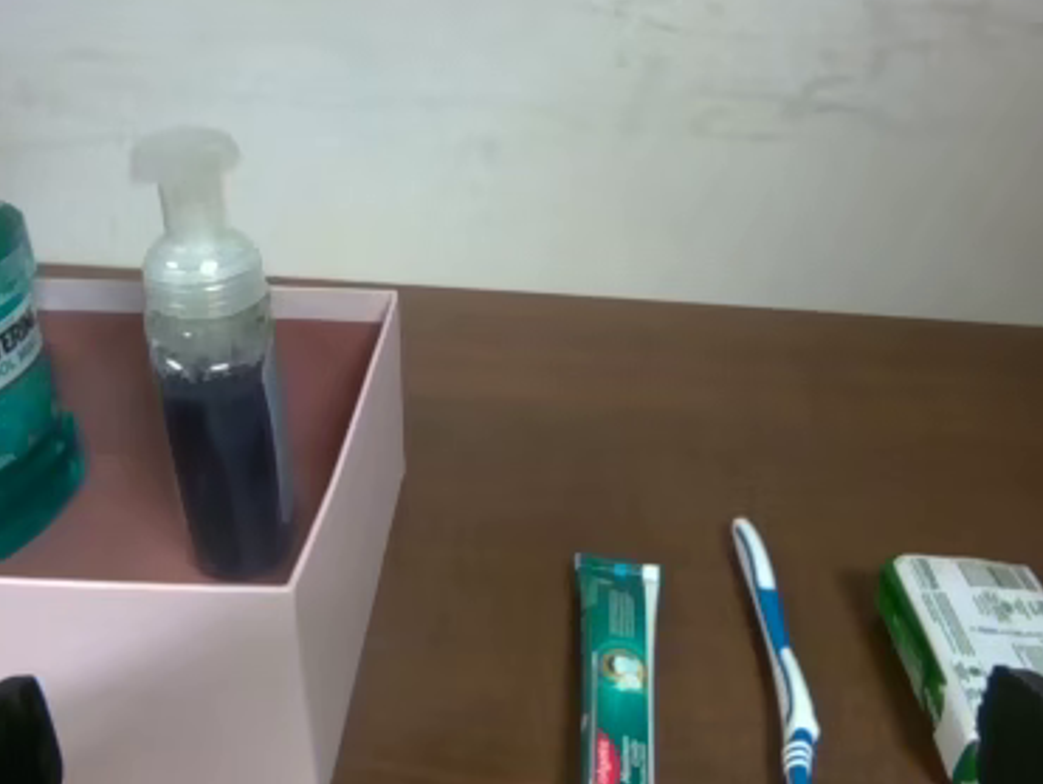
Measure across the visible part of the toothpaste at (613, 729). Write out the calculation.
Actual size ≈ 2.2 cm
Edge pixels: (582, 729), (652, 729)
Size in pixels = 652 - 582 = 70 px
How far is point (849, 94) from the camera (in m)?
0.552
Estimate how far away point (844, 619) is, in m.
0.357
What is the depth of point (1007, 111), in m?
0.545
